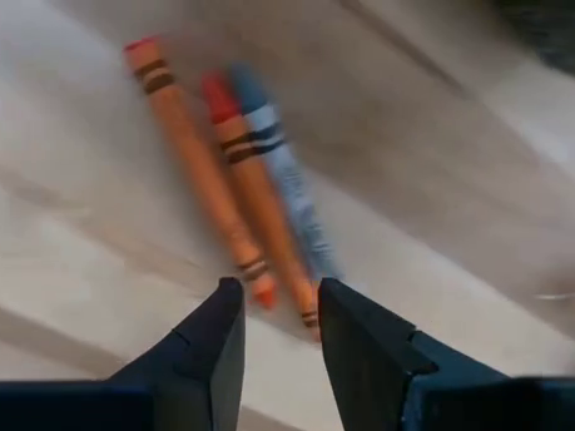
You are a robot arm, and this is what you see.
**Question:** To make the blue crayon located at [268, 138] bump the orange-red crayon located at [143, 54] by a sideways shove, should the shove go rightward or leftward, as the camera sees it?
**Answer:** leftward

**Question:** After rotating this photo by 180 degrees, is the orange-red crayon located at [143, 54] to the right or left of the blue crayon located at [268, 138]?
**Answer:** right

